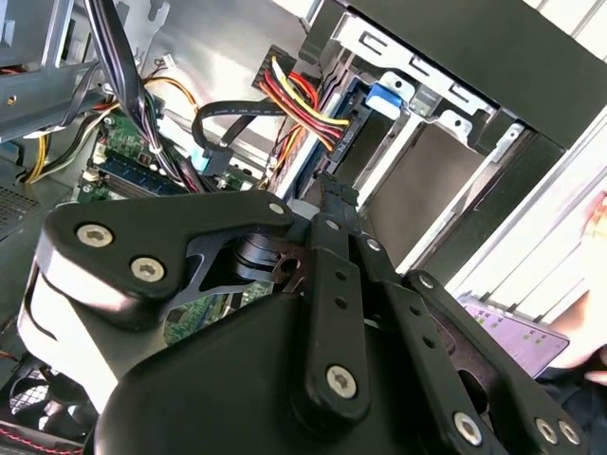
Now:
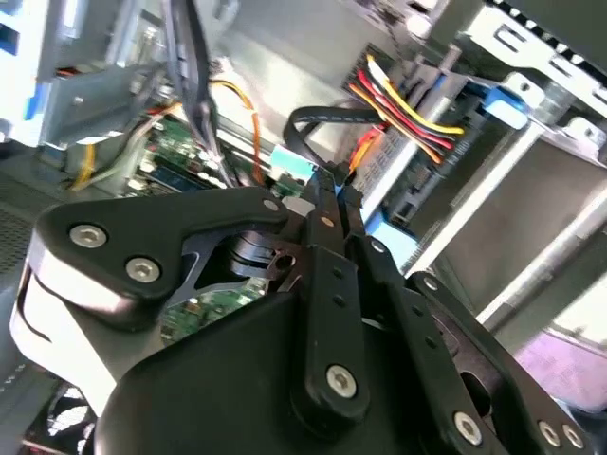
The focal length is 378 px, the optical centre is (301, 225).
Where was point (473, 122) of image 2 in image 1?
[361, 115]
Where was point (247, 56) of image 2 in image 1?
[189, 53]
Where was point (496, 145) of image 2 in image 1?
[386, 133]
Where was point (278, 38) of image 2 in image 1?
[217, 36]
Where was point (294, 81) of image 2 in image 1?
[235, 77]
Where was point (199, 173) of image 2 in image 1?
[150, 165]
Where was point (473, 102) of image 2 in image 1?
[360, 98]
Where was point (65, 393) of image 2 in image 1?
[30, 375]
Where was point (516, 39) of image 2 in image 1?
[379, 43]
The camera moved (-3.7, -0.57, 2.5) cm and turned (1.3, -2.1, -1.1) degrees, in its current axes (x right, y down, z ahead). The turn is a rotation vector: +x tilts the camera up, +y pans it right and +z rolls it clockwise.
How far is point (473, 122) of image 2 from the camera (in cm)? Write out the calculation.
Match in image 1: (361, 115)
Lens distortion: small
Without the rotation = (361, 115) rotated by (-1.3, 2.1, 1.1) degrees = (377, 125)
Shift in x = 377 - 473 = -96 px
Pixels from centre = 377 - 301 = 76 px
Depth = (focal length * move right - pixels from centre * move ahead) / shift = (378 * (-3.7) - 76 * 2.5) / (-96) = (-1398.6 - 190) / (-96) = -1588.6 / (-96) = 16.5 cm
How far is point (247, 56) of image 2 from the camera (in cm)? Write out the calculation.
Match in image 1: (189, 53)
Lens distortion: small
Without the rotation = (189, 53) rotated by (-1.3, 2.1, 1.1) degrees = (208, 63)
Shift in x = 208 - 247 = -39 px
Pixels from centre = 208 - 301 = -93 px
Depth = (focal length * move right - pixels from centre * move ahead) / shift = (378 * (-3.7) - (-93) * 2.5) / (-39) = (-1398.6 - (-232.5)) / (-39) = -1166.1 / (-39) = 29.9 cm
